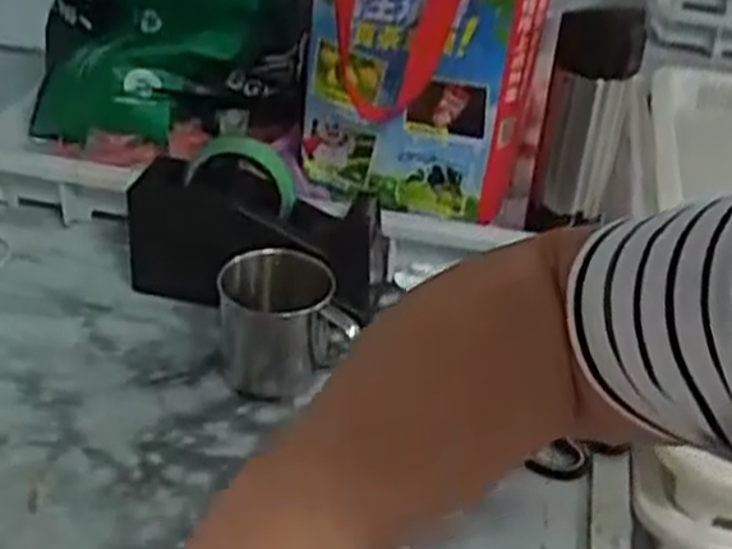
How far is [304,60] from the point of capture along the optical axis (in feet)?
2.863

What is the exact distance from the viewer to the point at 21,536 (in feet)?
1.876

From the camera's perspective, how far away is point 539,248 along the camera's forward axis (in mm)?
368

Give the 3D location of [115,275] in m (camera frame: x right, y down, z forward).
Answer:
(-0.211, 0.001, 0.820)

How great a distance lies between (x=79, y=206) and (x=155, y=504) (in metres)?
0.354

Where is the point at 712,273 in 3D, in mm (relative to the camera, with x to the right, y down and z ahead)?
(111, 0, 312)

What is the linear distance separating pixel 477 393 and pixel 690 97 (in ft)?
2.632

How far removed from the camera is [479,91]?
0.769 m

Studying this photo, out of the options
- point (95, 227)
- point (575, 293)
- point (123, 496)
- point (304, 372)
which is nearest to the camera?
point (575, 293)

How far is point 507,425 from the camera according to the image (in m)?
0.333

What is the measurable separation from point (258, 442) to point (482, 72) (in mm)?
331

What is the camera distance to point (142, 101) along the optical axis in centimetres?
86.0

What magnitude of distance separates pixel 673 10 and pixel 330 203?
0.767 meters

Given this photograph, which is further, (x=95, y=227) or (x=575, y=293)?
(x=95, y=227)

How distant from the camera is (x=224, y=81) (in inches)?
33.90

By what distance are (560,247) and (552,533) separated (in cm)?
29.8

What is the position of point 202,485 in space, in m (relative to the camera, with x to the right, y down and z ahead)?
(-0.104, 0.135, 0.619)

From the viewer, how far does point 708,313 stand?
1.022 ft

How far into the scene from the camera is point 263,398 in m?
0.694

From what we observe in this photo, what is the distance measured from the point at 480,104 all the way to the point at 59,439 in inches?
16.00

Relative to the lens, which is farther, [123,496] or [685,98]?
[685,98]

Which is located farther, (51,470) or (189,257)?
(189,257)

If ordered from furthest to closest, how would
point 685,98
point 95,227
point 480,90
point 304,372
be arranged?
point 685,98 → point 95,227 → point 480,90 → point 304,372
